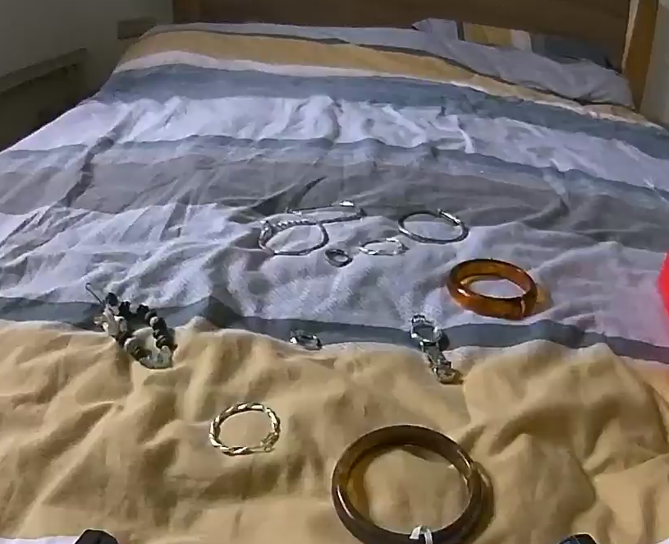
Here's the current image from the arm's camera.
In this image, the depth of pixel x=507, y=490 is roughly 8.8 inches.
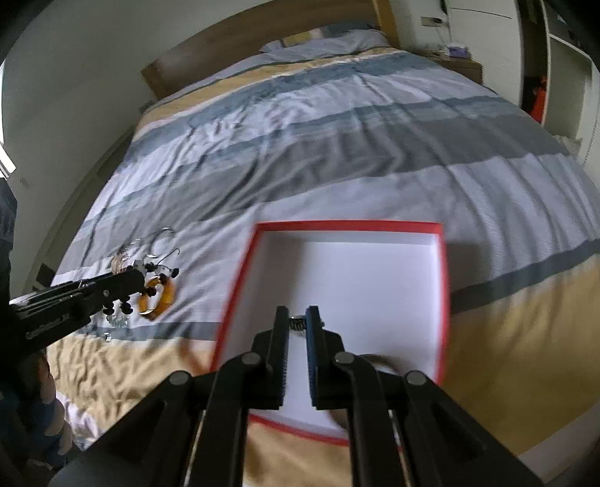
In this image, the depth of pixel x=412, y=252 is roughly 9.2 inches.
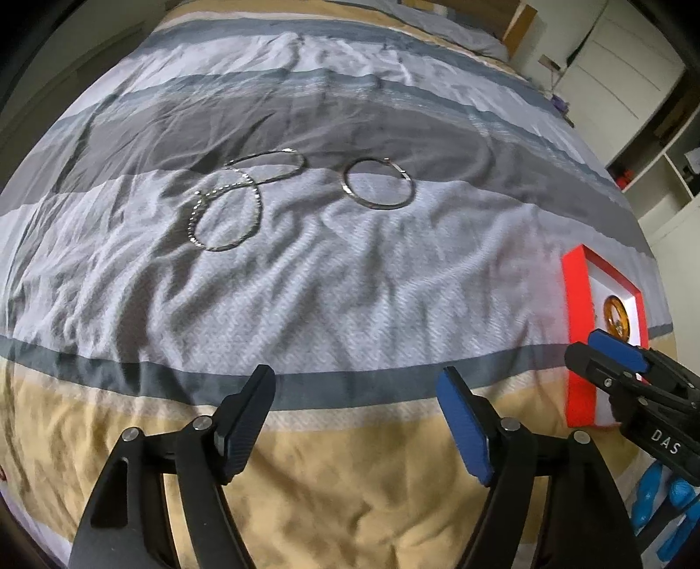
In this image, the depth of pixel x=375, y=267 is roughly 7.8 inches.
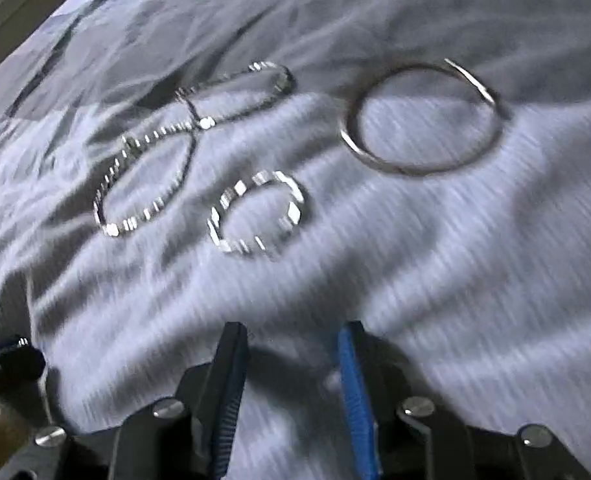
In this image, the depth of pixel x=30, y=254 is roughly 7.4 inches.
